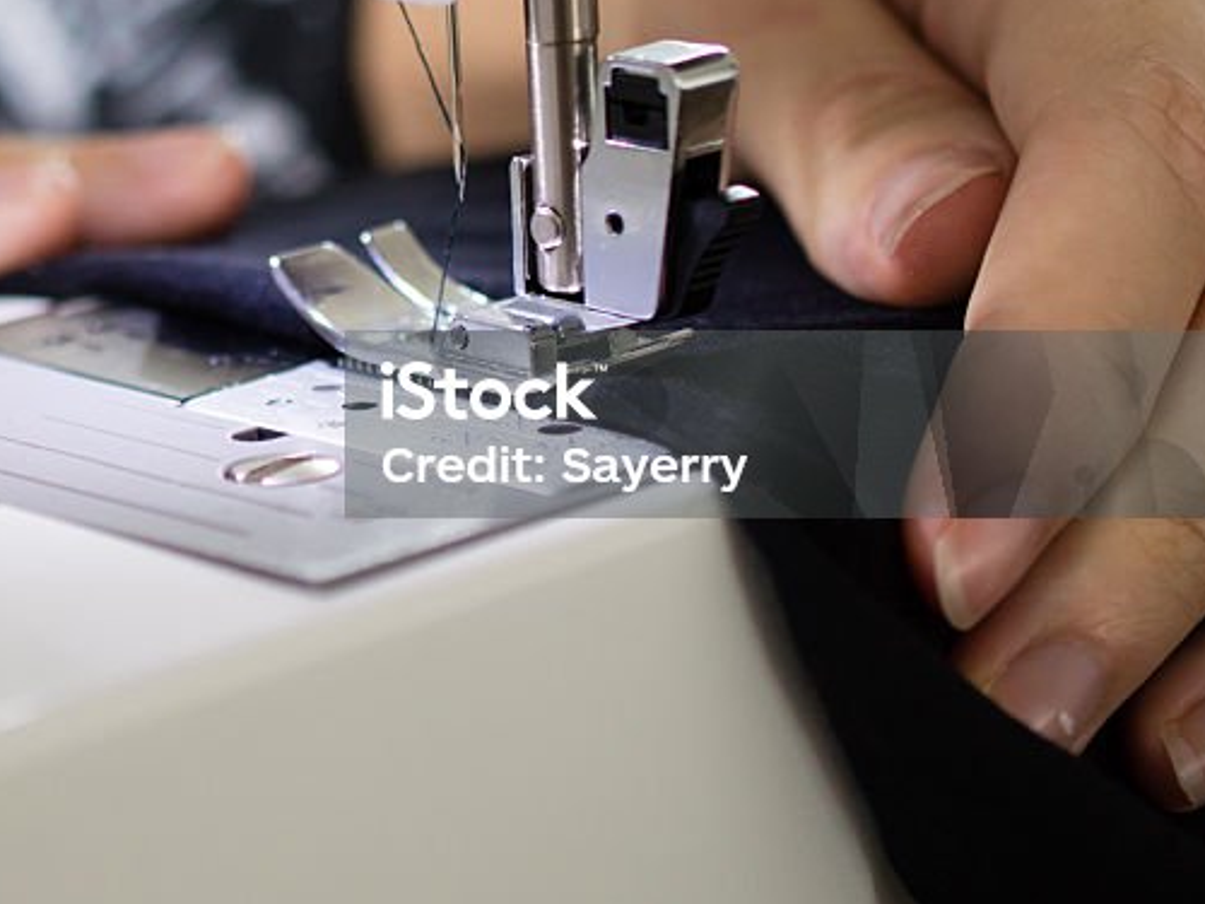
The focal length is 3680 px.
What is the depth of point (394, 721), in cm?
22.8
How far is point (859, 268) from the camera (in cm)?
26.9
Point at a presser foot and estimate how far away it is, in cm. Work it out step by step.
Pixel: (444, 317)
Opposite edges: (273, 271), (683, 341)
Size in the image = √((683 - 273)² + (341 - 271)²) = 416 px
Physical size ≈ 3.1 cm
Depth = focal length · physical size / size in the image = 3680 · 3.1 / 416 = 27.4 cm
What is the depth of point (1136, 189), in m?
0.26
